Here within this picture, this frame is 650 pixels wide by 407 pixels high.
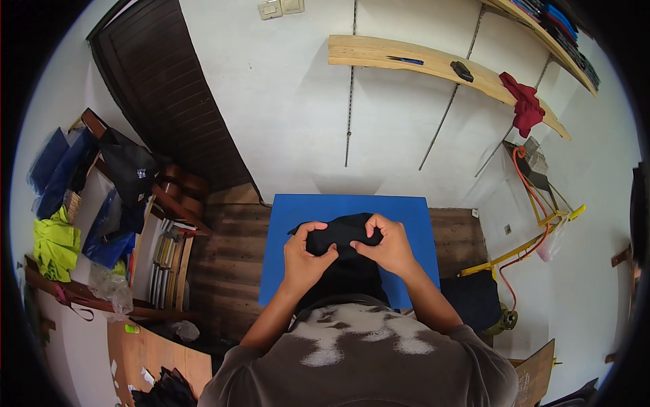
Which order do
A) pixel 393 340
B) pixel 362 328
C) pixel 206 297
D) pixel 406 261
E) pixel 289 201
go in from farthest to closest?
pixel 206 297
pixel 289 201
pixel 406 261
pixel 362 328
pixel 393 340

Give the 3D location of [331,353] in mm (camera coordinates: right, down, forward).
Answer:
(2, 190, 242)

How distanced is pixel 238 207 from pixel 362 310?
5.732 feet

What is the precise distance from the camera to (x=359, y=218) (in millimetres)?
459

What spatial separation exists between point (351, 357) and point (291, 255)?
21.1 cm

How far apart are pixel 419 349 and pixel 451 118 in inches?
42.90

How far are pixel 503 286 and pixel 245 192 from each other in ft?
8.463

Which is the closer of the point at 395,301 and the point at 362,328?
the point at 362,328

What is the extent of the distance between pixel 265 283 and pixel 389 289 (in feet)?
1.538

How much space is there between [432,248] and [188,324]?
5.429 ft

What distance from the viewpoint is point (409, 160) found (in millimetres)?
1220

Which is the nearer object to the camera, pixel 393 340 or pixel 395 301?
pixel 393 340

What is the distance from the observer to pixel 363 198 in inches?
35.48

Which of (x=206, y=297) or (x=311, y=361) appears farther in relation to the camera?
(x=206, y=297)

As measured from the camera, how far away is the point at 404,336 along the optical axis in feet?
0.851

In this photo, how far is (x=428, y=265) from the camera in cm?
74.3

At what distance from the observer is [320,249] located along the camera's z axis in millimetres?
419

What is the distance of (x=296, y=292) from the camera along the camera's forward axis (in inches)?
15.08

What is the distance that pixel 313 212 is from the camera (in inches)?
33.88

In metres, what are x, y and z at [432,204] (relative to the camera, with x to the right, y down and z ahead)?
(0.904, -0.096, 1.678)

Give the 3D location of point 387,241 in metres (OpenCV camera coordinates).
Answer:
(0.109, 0.050, 0.384)

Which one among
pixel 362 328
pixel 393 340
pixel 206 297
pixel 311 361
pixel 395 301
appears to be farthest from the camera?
pixel 206 297

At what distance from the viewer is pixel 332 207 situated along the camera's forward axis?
0.877 m
